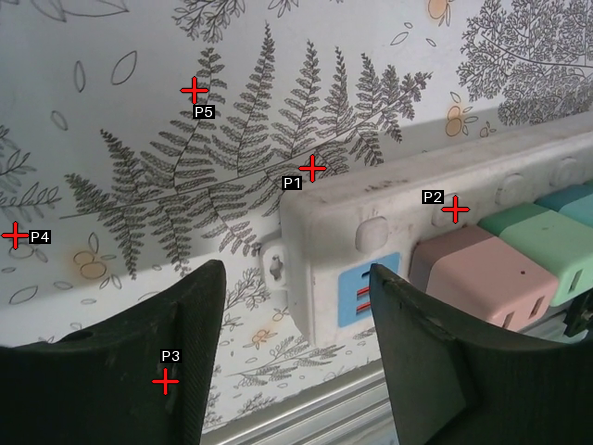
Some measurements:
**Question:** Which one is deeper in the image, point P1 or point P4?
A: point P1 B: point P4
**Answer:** A

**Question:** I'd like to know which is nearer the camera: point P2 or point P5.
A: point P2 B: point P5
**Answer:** B

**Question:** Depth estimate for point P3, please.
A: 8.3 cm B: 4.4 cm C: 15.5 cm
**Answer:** A

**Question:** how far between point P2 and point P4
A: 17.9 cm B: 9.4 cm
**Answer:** A

